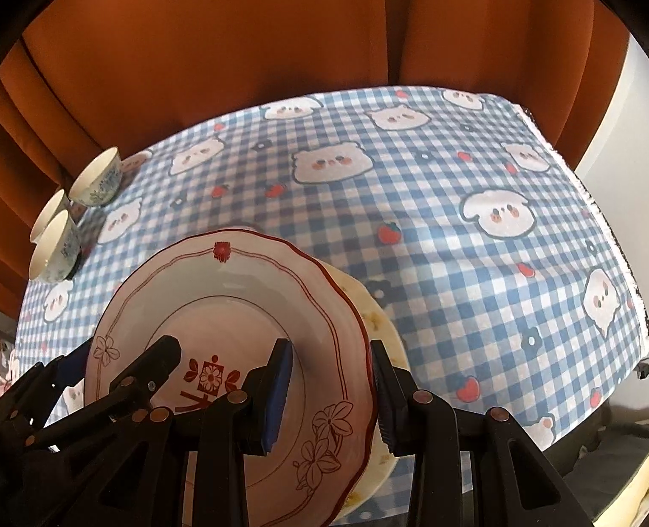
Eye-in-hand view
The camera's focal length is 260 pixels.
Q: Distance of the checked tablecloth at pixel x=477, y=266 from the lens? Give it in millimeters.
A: 222 mm.
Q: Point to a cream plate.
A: x=383, y=330
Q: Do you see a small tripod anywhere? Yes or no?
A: No.
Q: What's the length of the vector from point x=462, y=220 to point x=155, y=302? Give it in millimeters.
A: 290 mm.
